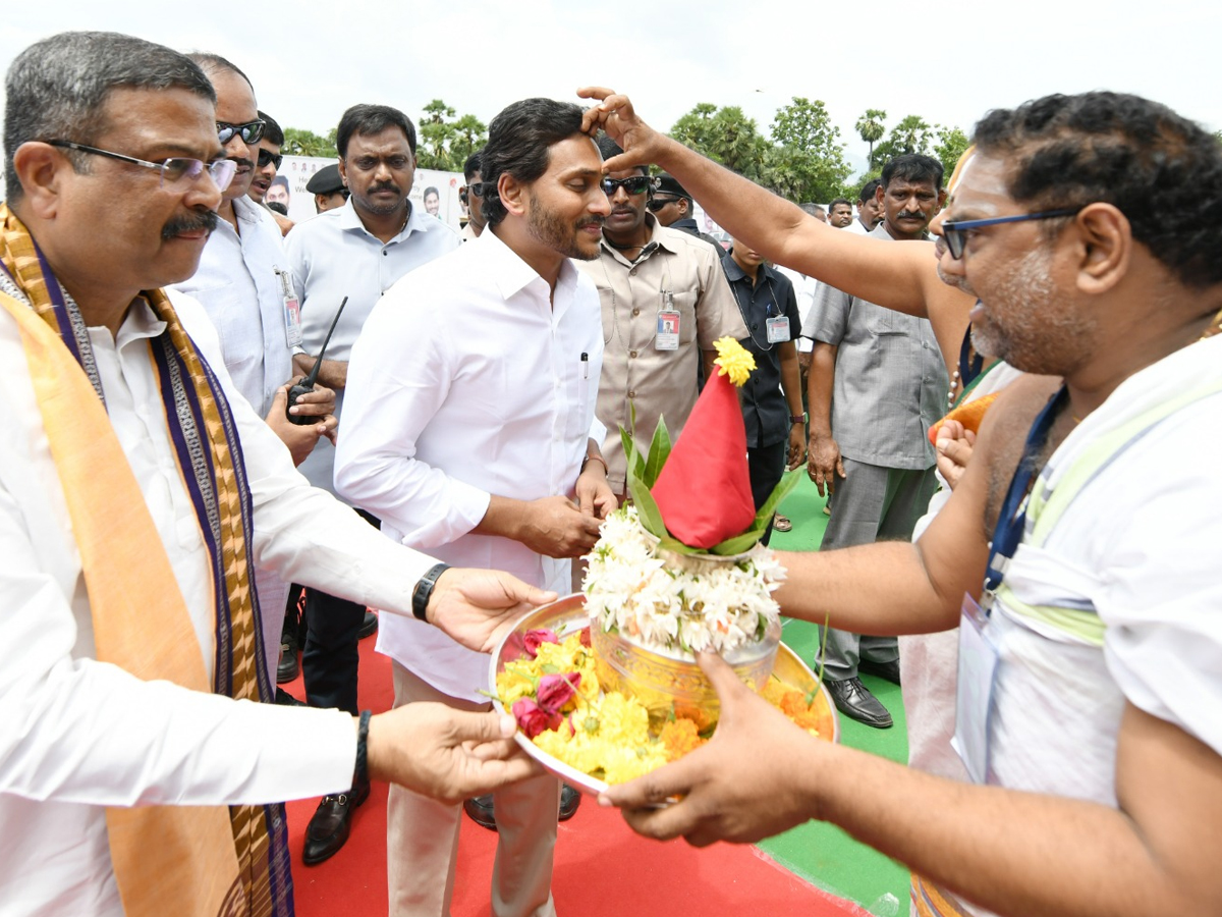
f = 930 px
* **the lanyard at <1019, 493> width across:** 2 cm
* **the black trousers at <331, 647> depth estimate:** 189 cm
